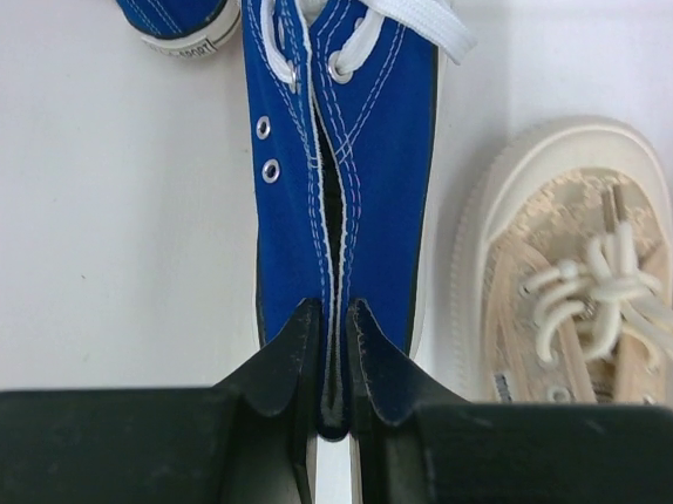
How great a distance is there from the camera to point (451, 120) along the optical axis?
0.879ft

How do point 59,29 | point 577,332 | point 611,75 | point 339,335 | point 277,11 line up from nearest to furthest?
point 339,335 → point 277,11 → point 577,332 → point 611,75 → point 59,29

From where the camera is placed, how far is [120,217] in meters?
0.297

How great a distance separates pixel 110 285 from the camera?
294 millimetres

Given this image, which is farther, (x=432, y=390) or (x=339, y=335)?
(x=339, y=335)

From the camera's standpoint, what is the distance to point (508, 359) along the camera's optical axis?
19.9 cm

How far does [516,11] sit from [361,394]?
27.2 cm

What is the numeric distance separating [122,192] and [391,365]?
0.264 m

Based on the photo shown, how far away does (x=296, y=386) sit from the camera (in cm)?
8.0

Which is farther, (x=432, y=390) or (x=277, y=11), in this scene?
(x=277, y=11)

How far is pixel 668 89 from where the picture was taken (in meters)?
0.251

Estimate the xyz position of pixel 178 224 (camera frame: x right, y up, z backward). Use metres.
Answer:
(-0.100, 0.017, -0.290)

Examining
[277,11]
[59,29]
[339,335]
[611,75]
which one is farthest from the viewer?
[59,29]

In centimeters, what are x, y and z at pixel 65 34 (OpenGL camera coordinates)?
(-19.0, 15.2, -31.4)

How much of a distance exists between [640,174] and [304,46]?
0.158 meters

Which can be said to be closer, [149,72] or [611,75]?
[611,75]

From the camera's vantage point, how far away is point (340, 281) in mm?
132

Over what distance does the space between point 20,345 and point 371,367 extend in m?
0.308

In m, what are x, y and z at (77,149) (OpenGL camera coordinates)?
(-0.175, 0.069, -0.305)

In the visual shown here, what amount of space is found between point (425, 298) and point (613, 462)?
0.230 meters

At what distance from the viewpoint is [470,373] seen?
226 mm

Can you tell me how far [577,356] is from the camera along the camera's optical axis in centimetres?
17.9

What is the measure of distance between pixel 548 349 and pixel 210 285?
0.629 feet
